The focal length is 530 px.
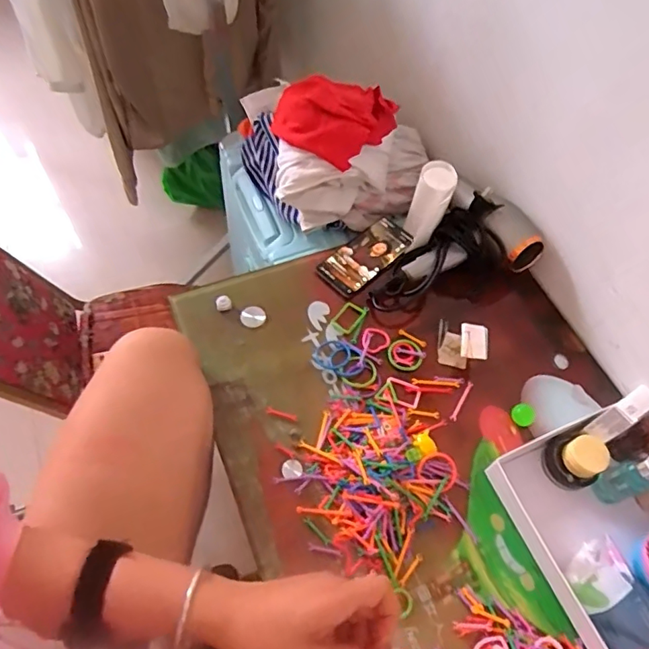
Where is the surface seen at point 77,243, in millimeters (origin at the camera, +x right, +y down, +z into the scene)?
(-844, -277, 1796)

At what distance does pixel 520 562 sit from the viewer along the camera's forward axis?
60.6 centimetres

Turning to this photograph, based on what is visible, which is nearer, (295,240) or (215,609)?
(215,609)

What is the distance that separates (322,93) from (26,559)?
0.675 meters

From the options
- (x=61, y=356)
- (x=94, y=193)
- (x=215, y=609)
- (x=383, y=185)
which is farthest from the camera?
(x=94, y=193)

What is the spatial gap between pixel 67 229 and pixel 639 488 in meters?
1.778

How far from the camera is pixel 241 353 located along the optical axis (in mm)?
708

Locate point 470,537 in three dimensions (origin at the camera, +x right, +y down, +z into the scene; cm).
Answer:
(16.9, 24.6, 61.4)

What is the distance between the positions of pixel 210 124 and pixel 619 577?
1165 millimetres

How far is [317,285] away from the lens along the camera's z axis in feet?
2.507

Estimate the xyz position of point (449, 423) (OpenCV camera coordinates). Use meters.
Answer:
(0.159, 0.126, 0.675)

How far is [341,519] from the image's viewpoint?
601mm

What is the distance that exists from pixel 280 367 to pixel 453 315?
0.287 m

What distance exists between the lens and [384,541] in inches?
23.31

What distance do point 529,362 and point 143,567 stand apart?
55.1 centimetres

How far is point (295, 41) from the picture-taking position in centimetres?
116.6

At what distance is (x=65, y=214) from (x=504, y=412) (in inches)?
62.72

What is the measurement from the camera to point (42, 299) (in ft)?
3.315

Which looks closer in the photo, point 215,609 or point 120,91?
point 215,609

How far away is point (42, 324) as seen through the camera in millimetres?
987

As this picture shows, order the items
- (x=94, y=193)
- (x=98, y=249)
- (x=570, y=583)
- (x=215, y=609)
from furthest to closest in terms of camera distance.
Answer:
(x=98, y=249) > (x=94, y=193) > (x=570, y=583) > (x=215, y=609)

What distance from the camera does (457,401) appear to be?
689 millimetres

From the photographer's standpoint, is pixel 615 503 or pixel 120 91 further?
pixel 120 91
